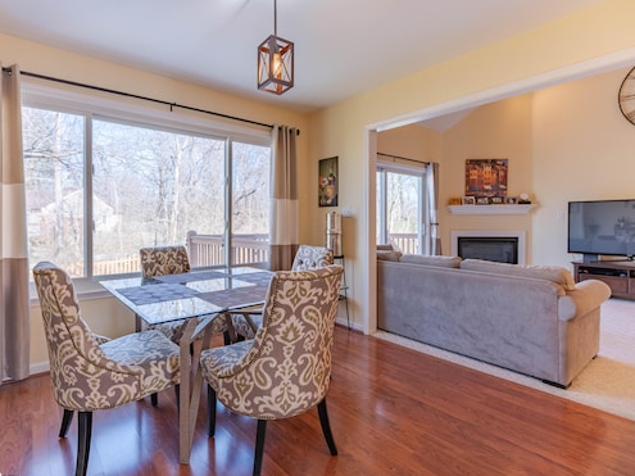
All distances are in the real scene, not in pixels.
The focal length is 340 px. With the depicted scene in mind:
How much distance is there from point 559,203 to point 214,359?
6456 mm

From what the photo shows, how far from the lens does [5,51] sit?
2.39 metres

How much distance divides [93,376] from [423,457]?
1.70 m

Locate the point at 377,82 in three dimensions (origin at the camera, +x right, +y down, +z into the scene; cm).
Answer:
(60, -161, 359)

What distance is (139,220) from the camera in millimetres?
3245

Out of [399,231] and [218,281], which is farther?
[399,231]

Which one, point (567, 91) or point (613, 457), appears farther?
point (567, 91)

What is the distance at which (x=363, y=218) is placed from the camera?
12.8 ft

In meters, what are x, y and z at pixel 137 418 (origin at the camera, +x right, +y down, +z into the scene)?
(-1.14, 1.14, 2.09)

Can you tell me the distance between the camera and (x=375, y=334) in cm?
385

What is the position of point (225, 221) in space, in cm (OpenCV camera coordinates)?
(-109, -20, 389)

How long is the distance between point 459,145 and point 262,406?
6165 millimetres

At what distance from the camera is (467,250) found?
660cm

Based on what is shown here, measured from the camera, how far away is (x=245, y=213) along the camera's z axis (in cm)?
409

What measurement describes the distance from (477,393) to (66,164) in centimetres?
377

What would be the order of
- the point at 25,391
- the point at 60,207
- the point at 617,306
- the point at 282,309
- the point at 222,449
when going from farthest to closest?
the point at 617,306 > the point at 60,207 > the point at 25,391 > the point at 222,449 > the point at 282,309

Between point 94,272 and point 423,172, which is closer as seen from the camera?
point 94,272

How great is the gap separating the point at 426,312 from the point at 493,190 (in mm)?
4064

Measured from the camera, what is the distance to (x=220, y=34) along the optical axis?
2.53 meters

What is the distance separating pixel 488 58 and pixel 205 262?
3301 millimetres

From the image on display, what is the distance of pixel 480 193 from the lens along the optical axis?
6.58 m

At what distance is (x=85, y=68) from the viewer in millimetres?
2767

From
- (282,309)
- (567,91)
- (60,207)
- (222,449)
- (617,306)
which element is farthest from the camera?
(567,91)
